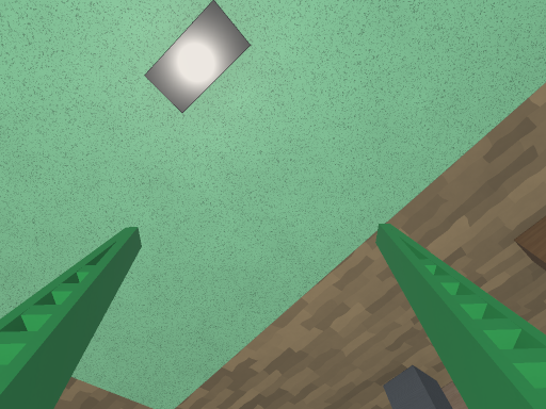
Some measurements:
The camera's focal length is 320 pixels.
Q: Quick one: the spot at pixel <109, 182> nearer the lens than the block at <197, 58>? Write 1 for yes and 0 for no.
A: 0
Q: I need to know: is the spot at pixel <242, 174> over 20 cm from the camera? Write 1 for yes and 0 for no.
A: 1
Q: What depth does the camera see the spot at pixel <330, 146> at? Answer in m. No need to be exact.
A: Around 0.40 m.
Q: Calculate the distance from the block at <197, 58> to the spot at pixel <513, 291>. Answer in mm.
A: ~1772 mm
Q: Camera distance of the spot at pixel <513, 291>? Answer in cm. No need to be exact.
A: I'd say 149 cm.
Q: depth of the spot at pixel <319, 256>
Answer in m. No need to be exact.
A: Somewhere near 0.48 m.
